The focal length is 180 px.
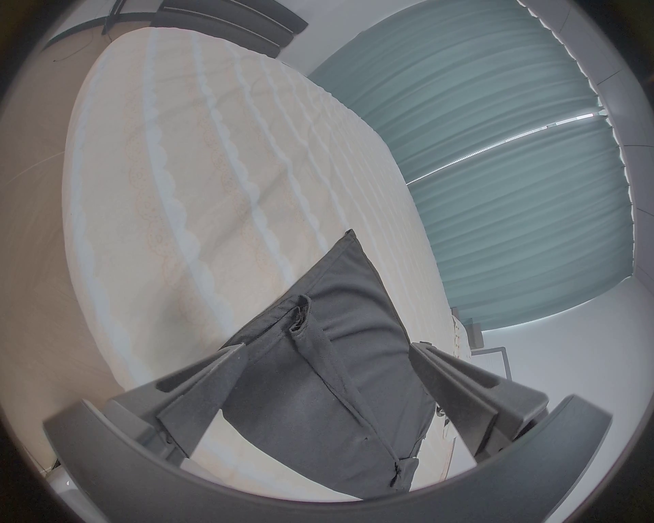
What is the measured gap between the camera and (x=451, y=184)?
1.22m

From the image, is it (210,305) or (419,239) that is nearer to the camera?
(210,305)

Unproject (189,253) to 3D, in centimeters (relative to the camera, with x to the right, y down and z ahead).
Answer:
(-10.2, -0.6, 11.3)

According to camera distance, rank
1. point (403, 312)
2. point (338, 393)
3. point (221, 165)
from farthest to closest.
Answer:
point (403, 312), point (338, 393), point (221, 165)

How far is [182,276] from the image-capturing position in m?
0.11

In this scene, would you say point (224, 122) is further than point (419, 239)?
No

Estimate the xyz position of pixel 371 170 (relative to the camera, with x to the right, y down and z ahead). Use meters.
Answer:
(0.147, -0.292, 0.520)

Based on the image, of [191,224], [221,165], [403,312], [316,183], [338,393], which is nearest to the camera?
[191,224]

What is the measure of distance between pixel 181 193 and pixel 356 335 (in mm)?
253

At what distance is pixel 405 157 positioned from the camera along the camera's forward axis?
1.34 m

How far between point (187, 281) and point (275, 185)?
0.471 ft

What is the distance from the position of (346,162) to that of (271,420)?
45.9 centimetres

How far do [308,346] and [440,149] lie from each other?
68.25 inches

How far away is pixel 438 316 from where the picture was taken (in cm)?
75.1

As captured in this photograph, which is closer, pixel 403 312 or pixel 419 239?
pixel 403 312

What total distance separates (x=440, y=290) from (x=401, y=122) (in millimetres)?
1443

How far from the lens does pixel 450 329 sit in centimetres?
108.0

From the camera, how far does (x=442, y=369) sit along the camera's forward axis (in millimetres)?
60

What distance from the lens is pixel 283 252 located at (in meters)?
0.18

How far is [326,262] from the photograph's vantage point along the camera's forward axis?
226mm

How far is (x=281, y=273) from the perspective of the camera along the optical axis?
6.91 inches

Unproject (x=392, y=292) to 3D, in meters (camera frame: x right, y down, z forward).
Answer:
(0.146, 0.067, 0.371)

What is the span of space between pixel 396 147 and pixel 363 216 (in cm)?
147.0
